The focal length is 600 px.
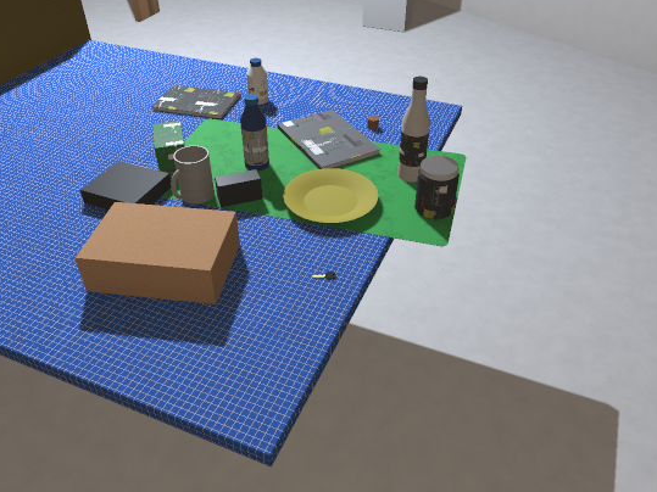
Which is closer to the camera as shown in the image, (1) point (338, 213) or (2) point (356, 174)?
(1) point (338, 213)

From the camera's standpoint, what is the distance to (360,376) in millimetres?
1786

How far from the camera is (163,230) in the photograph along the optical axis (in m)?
1.076

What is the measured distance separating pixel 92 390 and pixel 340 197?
62.7 cm

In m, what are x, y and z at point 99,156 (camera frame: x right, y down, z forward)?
(-0.554, -0.217, 1.428)

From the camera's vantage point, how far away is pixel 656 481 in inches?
60.46

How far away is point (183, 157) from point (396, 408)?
931 millimetres

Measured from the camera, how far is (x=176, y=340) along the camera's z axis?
3.224 feet

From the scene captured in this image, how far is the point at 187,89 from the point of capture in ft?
5.525

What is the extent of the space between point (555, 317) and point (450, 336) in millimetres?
367

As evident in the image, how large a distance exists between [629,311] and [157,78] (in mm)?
1687

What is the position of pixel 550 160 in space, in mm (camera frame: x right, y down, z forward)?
(1009, -391, 2718)

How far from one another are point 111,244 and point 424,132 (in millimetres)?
670

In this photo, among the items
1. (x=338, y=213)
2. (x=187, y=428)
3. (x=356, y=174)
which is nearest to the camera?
(x=187, y=428)

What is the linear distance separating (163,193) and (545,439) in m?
1.190

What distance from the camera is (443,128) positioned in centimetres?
152.8

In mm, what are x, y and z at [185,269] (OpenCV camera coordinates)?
(-240, 40, 1000)

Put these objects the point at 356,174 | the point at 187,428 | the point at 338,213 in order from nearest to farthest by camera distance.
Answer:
1. the point at 187,428
2. the point at 338,213
3. the point at 356,174

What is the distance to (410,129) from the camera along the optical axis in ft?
4.129

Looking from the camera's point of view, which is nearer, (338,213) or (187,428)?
(187,428)

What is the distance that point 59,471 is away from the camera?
1.551m

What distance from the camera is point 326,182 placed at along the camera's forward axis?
1326mm
